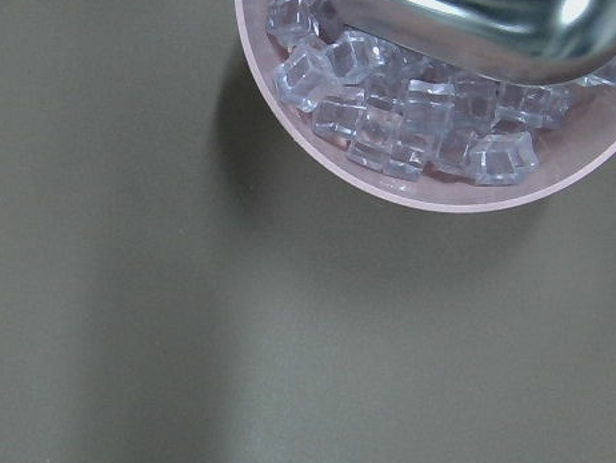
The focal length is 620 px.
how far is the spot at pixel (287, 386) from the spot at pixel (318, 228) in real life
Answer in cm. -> roughly 9.4 centimeters
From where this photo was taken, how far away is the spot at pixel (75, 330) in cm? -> roughly 36.1 centimeters
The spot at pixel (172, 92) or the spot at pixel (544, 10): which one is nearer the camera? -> the spot at pixel (544, 10)
